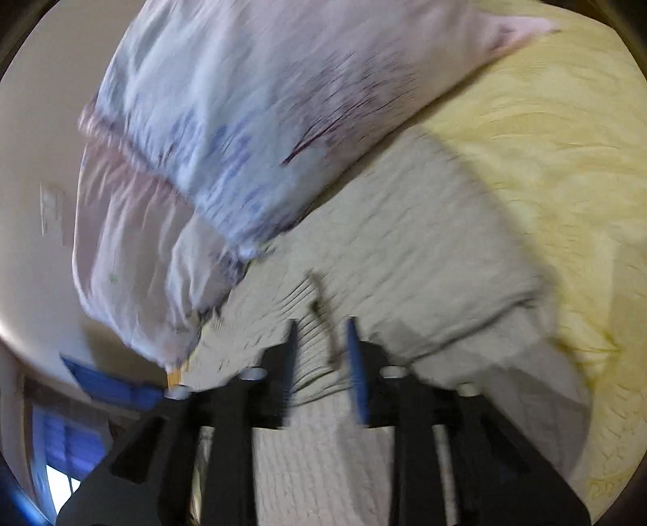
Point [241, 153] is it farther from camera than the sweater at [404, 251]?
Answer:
yes
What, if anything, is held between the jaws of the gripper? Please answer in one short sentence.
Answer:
The gripper's jaws are open and hold nothing between them.
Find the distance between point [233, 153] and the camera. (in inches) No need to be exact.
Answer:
Around 8in.
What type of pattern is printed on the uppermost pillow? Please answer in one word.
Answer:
Floral
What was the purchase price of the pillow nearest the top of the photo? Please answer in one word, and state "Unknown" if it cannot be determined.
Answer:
Unknown
